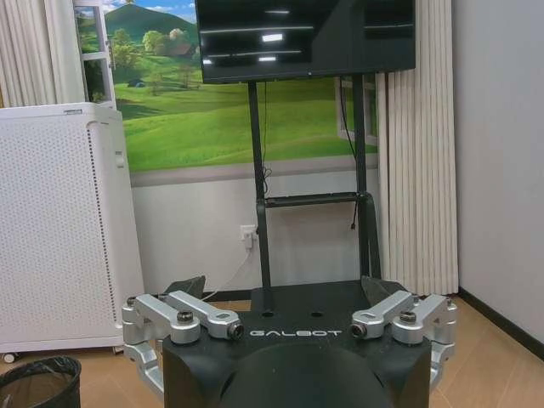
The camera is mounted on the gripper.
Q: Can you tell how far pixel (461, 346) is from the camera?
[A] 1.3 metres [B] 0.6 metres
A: A
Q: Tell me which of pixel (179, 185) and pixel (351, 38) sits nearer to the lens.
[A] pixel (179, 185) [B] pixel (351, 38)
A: B
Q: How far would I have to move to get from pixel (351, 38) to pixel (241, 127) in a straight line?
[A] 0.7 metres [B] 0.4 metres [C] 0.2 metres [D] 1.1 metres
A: A
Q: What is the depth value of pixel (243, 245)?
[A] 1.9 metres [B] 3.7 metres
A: A
